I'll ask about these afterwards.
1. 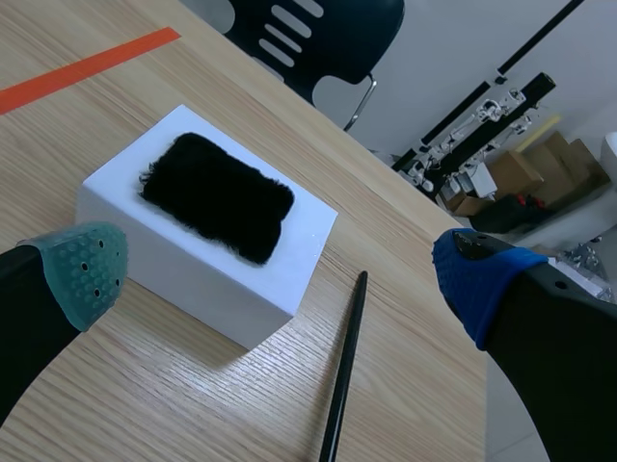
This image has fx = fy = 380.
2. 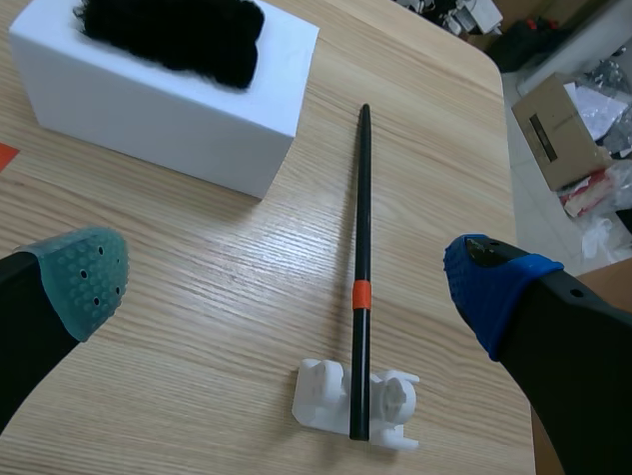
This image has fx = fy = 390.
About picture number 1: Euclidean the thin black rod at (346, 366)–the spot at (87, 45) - 39.4 centimetres
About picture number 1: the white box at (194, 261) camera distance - 23.0 centimetres
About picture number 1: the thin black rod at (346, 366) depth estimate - 30.9 centimetres
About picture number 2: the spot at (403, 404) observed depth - 21.0 centimetres
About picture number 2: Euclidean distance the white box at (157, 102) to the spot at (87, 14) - 5.5 centimetres
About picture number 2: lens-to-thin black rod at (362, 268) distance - 26.9 centimetres
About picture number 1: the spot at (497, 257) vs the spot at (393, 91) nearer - The spot at (497, 257)
